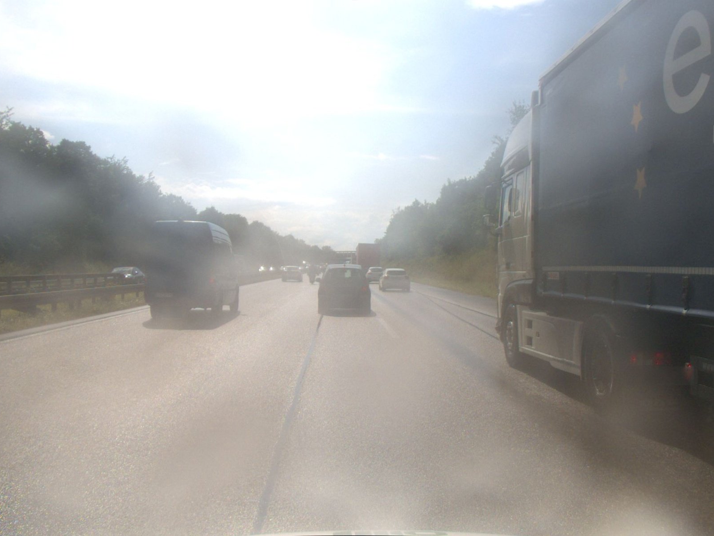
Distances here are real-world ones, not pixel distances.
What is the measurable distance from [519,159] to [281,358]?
16.0ft

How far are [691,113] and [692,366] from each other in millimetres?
2106

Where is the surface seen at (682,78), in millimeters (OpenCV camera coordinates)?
(2695, -1492, 5982)

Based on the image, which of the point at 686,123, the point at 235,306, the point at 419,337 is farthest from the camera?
the point at 235,306

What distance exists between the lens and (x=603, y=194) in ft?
24.8

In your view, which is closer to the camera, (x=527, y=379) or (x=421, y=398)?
(x=421, y=398)

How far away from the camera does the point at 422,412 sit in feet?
24.5

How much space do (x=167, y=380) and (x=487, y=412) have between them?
14.3 feet

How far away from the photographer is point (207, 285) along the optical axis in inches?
741

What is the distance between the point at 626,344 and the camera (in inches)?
292

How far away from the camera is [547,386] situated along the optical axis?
9271 millimetres

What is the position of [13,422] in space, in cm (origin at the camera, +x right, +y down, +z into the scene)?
(-330, 142, 690)

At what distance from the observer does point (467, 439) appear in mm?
6296

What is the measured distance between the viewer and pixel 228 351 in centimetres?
1268

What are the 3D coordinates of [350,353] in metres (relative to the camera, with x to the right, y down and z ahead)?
(-0.11, 1.42, 12.58)

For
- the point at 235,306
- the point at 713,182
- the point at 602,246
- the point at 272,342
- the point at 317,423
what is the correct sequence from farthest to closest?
the point at 235,306 > the point at 272,342 > the point at 602,246 > the point at 317,423 > the point at 713,182

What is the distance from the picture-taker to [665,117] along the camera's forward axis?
6196mm

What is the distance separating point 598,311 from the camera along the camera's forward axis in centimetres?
905

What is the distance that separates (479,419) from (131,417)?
11.5 feet

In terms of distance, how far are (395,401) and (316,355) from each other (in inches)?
168

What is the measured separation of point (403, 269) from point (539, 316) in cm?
3561

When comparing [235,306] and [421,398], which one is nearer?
[421,398]
